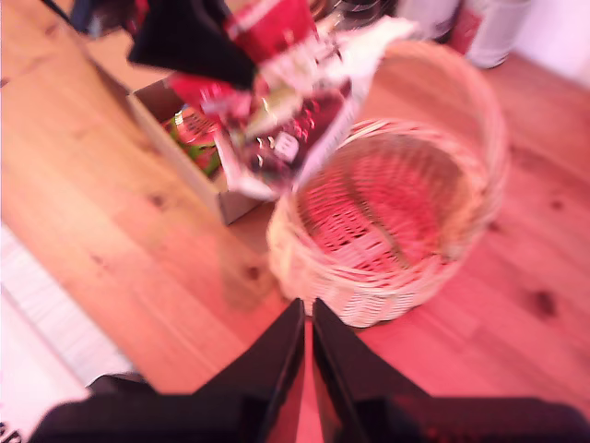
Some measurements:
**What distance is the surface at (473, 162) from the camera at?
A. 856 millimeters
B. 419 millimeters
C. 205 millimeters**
B

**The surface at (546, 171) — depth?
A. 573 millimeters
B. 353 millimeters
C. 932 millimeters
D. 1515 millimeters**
A

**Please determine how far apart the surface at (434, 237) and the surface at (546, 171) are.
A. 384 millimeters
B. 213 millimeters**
B

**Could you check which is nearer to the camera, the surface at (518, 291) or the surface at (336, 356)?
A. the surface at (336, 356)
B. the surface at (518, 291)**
A

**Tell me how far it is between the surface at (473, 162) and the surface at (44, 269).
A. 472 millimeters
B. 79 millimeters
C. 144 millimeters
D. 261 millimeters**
A

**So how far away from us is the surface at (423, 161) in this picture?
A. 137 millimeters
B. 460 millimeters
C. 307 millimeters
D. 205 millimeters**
B

